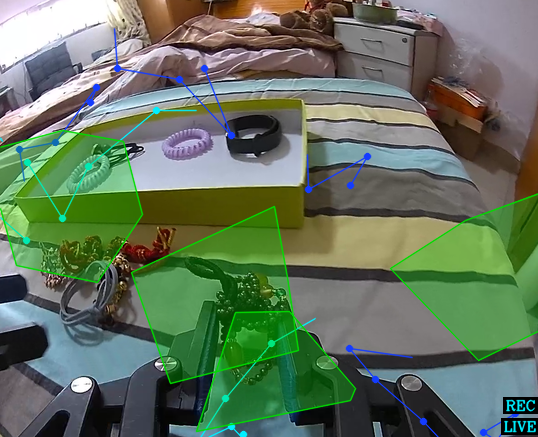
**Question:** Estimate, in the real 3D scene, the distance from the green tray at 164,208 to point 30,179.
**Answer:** 19 centimeters

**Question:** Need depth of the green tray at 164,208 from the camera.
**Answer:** 18 centimeters

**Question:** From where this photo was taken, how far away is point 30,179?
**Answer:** 22 centimeters

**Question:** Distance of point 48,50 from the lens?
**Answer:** 165 centimeters

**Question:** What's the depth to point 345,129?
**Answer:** 28 centimeters

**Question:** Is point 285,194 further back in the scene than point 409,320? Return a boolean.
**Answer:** true

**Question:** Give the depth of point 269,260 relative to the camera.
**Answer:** 16 centimeters

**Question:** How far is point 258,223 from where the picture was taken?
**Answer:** 18 centimeters

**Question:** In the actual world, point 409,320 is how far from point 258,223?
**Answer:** 11 centimeters

